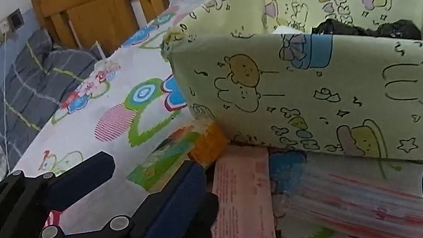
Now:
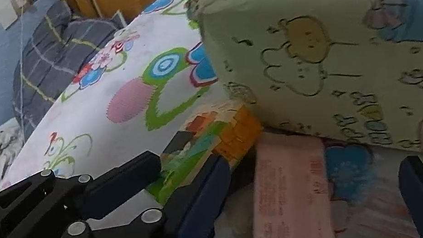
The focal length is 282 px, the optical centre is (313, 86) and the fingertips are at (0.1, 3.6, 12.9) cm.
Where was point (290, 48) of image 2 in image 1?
[233, 76]
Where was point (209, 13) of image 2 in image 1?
[177, 53]
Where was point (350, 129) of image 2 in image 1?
[286, 138]
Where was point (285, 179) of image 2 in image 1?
[235, 176]
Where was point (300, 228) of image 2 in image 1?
[246, 212]
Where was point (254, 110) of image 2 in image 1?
[218, 124]
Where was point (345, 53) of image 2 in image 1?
[271, 78]
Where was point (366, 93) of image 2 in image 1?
[291, 108]
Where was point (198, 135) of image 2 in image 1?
[170, 144]
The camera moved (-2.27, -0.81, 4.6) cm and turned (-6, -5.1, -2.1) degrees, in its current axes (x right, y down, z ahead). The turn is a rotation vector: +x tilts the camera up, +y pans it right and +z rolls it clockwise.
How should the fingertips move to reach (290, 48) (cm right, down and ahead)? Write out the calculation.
Same point in image 1: (233, 76)
Lens distortion: too large to triangulate
Estimated depth ≈ 12.1 cm
Right of the camera = (x - centre x) · depth / focal length = (290 - 313) · 12.1 / 282 = -1.0 cm
Down from the camera = (y - centre y) · depth / focal length = (48 - 86) · 12.1 / 282 = -1.6 cm
Offset = (right, down, depth) - fingertips = (-1.0, -1.6, 12.1) - (0.1, 3.6, 12.9) = (-1.1, -5.2, -0.8) cm
Is that point where the fingertips would close? no
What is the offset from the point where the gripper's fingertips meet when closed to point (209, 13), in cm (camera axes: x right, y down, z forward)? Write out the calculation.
Same point in image 1: (177, 53)
Lens distortion: too large to triangulate
Estimated depth ≈ 11.3 cm
Right of the camera ≈ -4.5 cm
Down from the camera ≈ -3.2 cm
Offset = (right, down, depth) - fingertips = (-4.5, -3.2, 11.3) - (0.1, 3.6, 12.9) = (-4.6, -6.8, -1.6) cm
Is that point where the fingertips would close? no
